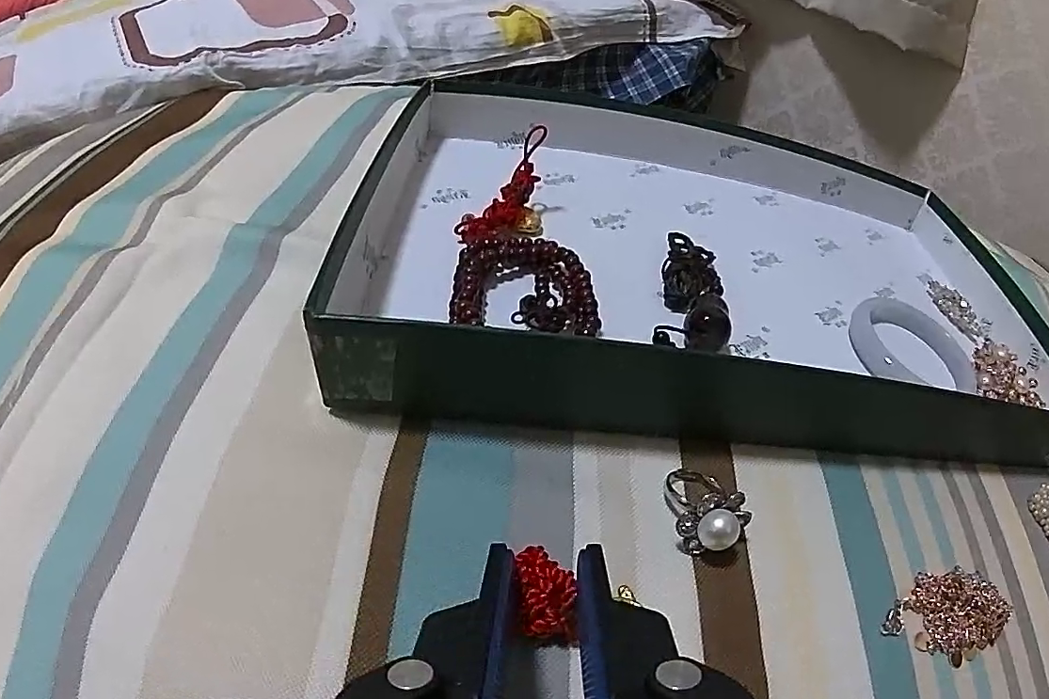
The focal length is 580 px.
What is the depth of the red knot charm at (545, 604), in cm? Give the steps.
True span ≈ 2.2 cm
Edge pixels: (545, 549), (545, 643)
Span in the image = 643 − 549 = 94 px
Distance from the camera = focal length × true span ÷ span in the image = 580 × 2.2 ÷ 94 = 13.6 cm
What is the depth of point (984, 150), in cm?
62.3
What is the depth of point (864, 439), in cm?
17.6
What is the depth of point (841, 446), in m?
0.179
